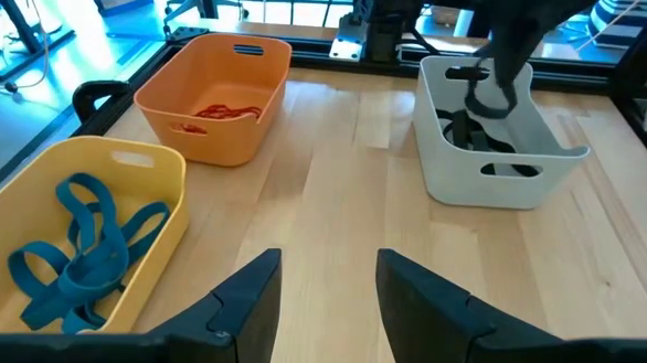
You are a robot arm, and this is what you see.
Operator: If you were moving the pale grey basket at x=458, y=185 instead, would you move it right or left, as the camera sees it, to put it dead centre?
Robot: left
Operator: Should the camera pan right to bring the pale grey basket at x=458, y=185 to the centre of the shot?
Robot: yes
